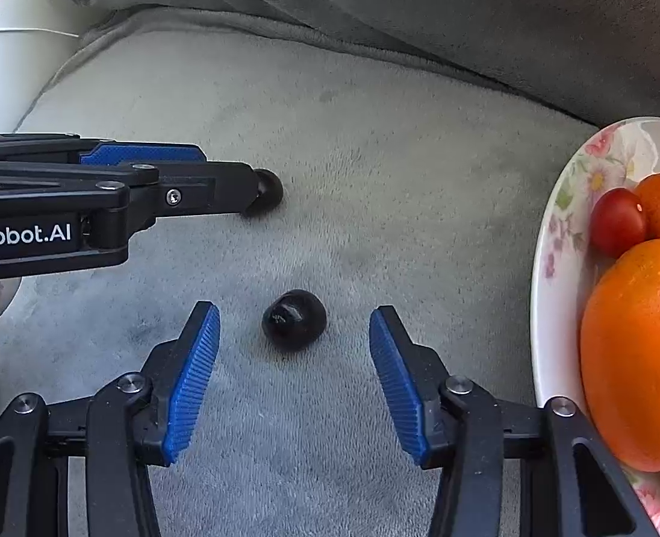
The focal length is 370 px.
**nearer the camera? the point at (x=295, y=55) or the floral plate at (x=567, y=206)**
The floral plate at (x=567, y=206).

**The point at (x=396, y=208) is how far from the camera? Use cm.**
About 15.8 cm.

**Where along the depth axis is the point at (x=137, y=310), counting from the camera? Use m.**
About 0.165 m.

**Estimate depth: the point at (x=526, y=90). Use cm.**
About 15.8 cm.

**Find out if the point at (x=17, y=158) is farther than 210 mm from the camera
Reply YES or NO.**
NO.

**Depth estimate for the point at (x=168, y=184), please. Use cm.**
About 10.6 cm.

